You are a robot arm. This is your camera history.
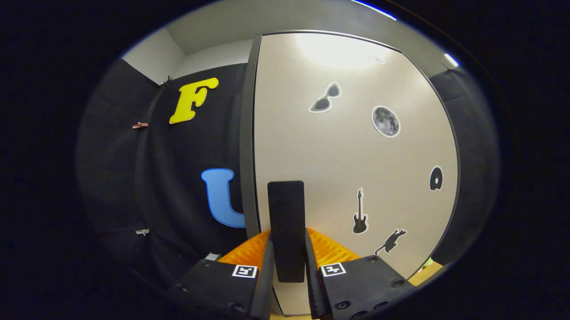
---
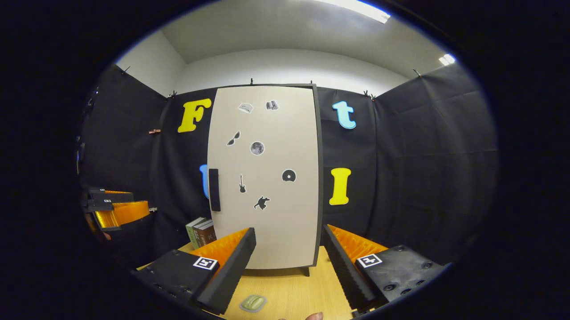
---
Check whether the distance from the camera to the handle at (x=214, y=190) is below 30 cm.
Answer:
No.
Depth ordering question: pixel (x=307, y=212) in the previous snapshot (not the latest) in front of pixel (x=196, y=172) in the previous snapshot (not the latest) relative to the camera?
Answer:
Yes.
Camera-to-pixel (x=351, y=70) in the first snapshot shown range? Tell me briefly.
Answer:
14.8 cm or so.
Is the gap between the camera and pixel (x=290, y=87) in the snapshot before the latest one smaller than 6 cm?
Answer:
No.
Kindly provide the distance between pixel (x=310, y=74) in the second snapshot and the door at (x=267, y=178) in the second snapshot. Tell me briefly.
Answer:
My estimate is 124.1 cm.
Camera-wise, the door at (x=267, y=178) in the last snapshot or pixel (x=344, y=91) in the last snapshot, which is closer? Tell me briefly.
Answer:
The door at (x=267, y=178) in the last snapshot is nearer the lens.
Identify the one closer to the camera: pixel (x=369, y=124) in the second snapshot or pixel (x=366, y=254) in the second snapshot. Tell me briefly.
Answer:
I'd say pixel (x=366, y=254) in the second snapshot.
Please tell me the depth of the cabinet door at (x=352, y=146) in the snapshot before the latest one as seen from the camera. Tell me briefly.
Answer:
14.3 cm from the camera.
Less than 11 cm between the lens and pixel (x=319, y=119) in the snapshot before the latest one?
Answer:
No.
